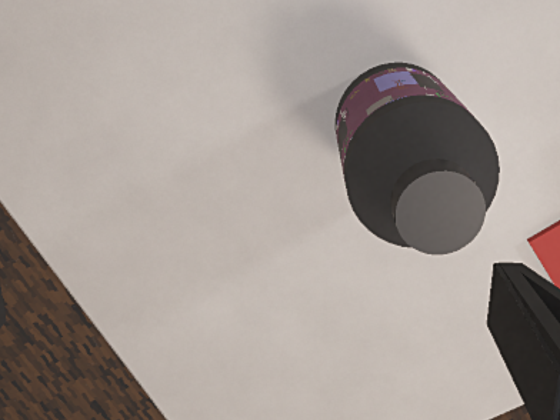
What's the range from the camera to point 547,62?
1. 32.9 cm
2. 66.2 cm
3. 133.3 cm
1. 32.9 cm
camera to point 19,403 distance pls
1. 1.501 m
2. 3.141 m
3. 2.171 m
1. 1.501 m
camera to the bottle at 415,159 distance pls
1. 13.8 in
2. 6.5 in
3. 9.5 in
3. 9.5 in
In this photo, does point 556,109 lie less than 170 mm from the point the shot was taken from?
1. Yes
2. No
2. No
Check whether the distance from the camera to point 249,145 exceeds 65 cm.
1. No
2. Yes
1. No
